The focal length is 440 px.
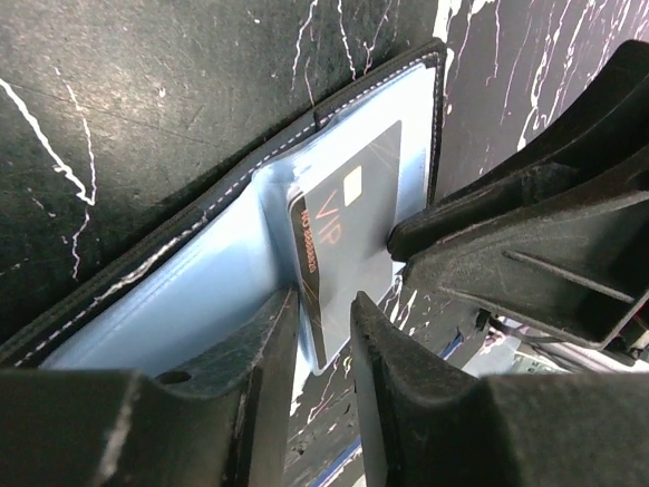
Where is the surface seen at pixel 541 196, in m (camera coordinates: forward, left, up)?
(0.167, -0.084, 0.018)

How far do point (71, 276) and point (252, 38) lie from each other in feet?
0.215

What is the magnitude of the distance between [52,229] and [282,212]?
5.4 cm

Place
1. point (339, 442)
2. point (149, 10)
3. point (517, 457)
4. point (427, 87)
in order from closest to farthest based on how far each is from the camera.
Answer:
point (517, 457)
point (149, 10)
point (427, 87)
point (339, 442)

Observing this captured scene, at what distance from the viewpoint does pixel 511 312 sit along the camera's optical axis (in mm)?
162

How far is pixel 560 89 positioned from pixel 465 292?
0.223m

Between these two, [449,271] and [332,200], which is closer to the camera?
[332,200]

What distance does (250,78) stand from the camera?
0.104 m

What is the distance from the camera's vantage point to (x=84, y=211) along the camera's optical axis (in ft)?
0.285

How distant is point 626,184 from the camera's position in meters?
0.136

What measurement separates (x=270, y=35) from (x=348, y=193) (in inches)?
2.03

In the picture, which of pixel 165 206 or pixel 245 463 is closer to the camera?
pixel 245 463

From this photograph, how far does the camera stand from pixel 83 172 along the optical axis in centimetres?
8.4

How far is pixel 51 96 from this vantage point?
7.5cm

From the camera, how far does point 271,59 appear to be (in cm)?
10.7

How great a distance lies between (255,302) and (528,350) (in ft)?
2.345

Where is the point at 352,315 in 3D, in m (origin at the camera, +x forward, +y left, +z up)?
(0.125, -0.008, -0.021)

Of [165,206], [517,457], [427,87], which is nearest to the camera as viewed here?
[517,457]

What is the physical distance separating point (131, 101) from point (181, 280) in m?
0.042

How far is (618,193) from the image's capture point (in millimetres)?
135

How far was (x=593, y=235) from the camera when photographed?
0.492ft

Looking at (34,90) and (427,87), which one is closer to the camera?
(34,90)

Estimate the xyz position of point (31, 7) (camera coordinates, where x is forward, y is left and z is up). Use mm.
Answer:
(68, 46, 37)
